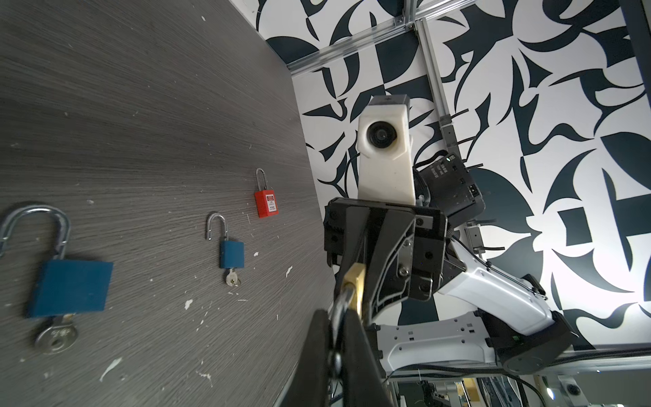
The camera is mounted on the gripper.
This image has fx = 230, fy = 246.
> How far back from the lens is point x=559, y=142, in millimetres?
Roughly 643 millimetres.
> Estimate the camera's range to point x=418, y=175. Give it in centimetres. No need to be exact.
Roughly 25 centimetres.
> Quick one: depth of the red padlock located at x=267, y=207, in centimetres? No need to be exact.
Roughly 41 centimetres.
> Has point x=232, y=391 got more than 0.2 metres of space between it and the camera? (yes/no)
Yes.
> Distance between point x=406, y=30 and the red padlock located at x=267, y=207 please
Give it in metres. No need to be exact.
Roughly 0.71 metres.
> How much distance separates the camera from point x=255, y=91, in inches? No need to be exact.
Roughly 20 inches.
